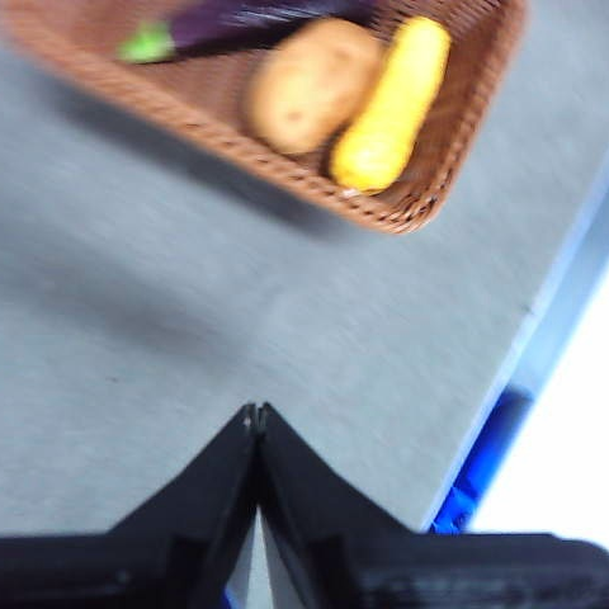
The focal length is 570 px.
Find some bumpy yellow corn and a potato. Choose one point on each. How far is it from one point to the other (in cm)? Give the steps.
Bumpy yellow corn: at (372, 152), depth ≈ 40.7 cm
Potato: at (314, 81), depth ≈ 41.3 cm
Difference in the image plane ≈ 6.6 cm
Depth difference = 41.3 - 40.7 = 0.6 cm
Total distance = sqrt(difference in the image plane^2 + depth difference^2) = sqrt(6.6^2 + 0.6^2) = 6.6 cm
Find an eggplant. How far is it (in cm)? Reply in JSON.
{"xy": [212, 24], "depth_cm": 44.0}
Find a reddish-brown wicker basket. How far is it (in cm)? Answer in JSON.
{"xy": [189, 95], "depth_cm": 46.6}
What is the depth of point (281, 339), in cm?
45.6
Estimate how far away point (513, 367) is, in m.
0.431
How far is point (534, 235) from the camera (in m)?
0.464
